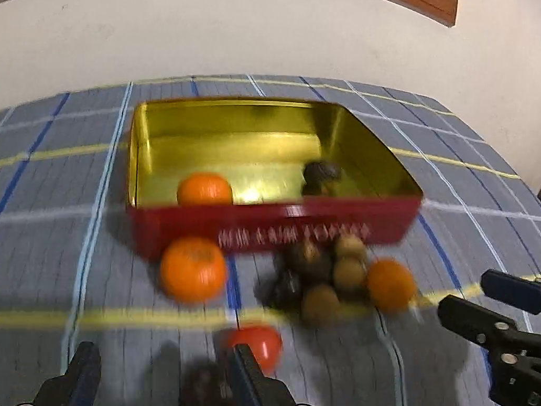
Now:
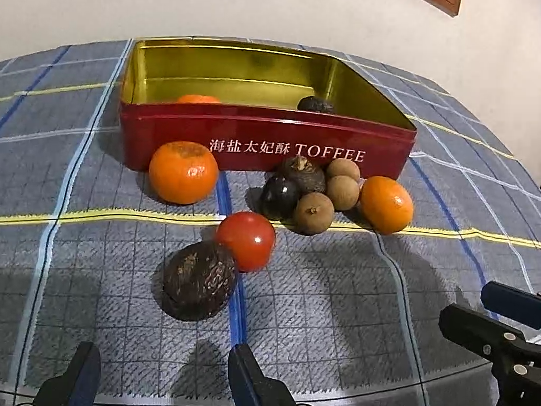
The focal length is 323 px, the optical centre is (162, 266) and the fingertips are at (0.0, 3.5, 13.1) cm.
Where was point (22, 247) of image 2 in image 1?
[44, 354]
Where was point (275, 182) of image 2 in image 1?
[282, 280]
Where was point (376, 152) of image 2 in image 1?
[381, 222]
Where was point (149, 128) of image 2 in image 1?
[157, 224]
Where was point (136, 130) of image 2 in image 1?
[144, 225]
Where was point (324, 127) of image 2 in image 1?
[328, 214]
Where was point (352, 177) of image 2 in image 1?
[356, 258]
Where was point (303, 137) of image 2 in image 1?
[309, 221]
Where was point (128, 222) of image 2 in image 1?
[143, 330]
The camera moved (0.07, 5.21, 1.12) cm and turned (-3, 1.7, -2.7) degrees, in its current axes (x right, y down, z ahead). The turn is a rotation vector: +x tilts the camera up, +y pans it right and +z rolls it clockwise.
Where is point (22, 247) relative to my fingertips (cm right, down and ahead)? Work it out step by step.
In image 1: (44, 354)
Lens distortion: too large to triangulate
Depth by eye ≈ 18.1 cm
Right of the camera ≈ -8.4 cm
Down from the camera ≈ -1.2 cm
From the fingertips = (right, down, depth) - fingertips = (-8.4, -1.2, 18.1) - (0.0, 3.5, 13.1) = (-8.4, -4.7, 5.0) cm
Between the fingers? no
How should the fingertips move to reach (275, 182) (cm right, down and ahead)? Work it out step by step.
In image 1: (282, 280)
Lens distortion: too large to triangulate
Depth by eye ≈ 17.9 cm
Right of the camera ≈ 6.7 cm
Down from the camera ≈ -5.0 cm
From the fingertips = (right, down, depth) - fingertips = (6.7, -5.0, 17.9) - (0.0, 3.5, 13.1) = (6.7, -8.5, 4.8) cm
Between the fingers? no
